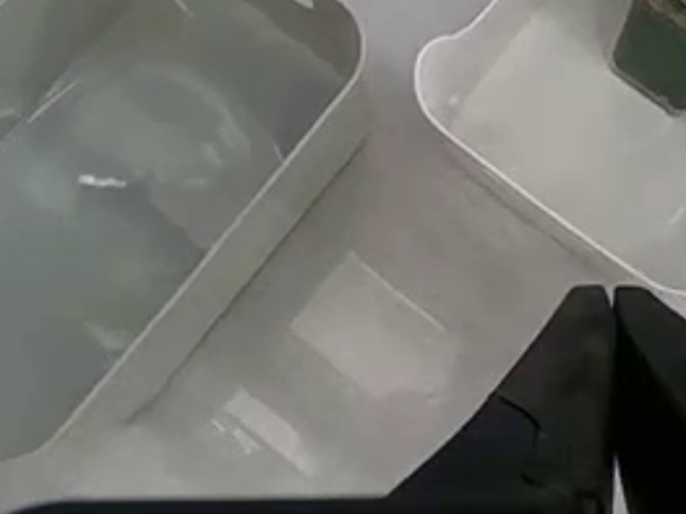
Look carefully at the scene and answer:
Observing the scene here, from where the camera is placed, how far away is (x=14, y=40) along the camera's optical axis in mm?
368

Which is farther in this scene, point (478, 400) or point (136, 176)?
point (136, 176)

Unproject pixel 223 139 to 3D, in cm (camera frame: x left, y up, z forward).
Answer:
(5.0, 5.2, 38.9)

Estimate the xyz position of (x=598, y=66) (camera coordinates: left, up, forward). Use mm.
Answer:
(-114, 85, 365)

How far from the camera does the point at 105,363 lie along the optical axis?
0.382 metres

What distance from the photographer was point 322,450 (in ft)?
1.201

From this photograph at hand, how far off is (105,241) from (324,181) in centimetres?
9.7

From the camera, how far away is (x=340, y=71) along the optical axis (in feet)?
1.249

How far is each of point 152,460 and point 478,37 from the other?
216 millimetres

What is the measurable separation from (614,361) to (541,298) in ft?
0.929

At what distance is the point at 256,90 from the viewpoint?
0.390m

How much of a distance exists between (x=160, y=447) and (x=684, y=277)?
22.6cm

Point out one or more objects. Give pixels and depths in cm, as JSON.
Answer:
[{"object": "white tray", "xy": [551, 136], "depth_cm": 36.5}]

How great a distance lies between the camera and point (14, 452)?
0.303 m

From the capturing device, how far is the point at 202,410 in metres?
0.377

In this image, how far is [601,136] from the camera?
0.360 m
